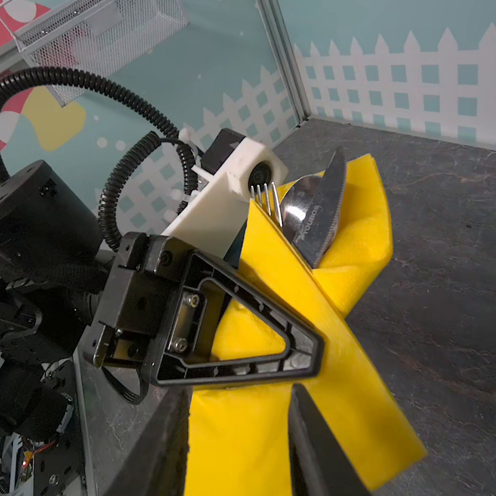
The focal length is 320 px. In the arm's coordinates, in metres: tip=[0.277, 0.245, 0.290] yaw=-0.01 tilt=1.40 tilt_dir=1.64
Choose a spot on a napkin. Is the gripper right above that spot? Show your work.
Napkin: at (283, 269)
Spot straight below the gripper: below the picture
Error right in the picture: about 0.016 m
Error up in the picture: about 0.068 m
Picture right, in the arm's axes = (cos(yaw), sin(yaw)) = (cos(-0.01), sin(-0.01)) = (1.000, -0.010)
Picture up, in the arm's axes = (-sin(yaw), cos(yaw)) = (0.010, 1.000)
Move = error right * picture right + error up * picture up = 0.016 * (1.000, -0.010) + 0.068 * (0.010, 1.000) = (0.017, 0.068) m
Goal = tip + move = (0.277, 0.245) + (0.017, 0.068) = (0.294, 0.313) m
Length of the move = sqrt(0.017^2 + 0.068^2) = 0.070 m
Lined up (within 0.02 m)? 0.070 >= 0.02, so no
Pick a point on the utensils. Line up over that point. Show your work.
Utensils: at (312, 221)
Spot straight below the gripper: below the picture
Error right in the picture: about 0.036 m
Error up in the picture: about 0.083 m
Picture right, in the arm's axes = (cos(yaw), sin(yaw)) = (cos(-0.01), sin(-0.01)) = (1.000, -0.010)
Picture up, in the arm's axes = (-sin(yaw), cos(yaw)) = (0.010, 1.000)
Move = error right * picture right + error up * picture up = 0.036 * (1.000, -0.010) + 0.083 * (0.010, 1.000) = (0.037, 0.083) m
Goal = tip + move = (0.277, 0.245) + (0.037, 0.083) = (0.314, 0.328) m
Length of the move = sqrt(0.037^2 + 0.083^2) = 0.091 m
Lined up to begin with (within 0.02 m)? 0.091 >= 0.02, so no
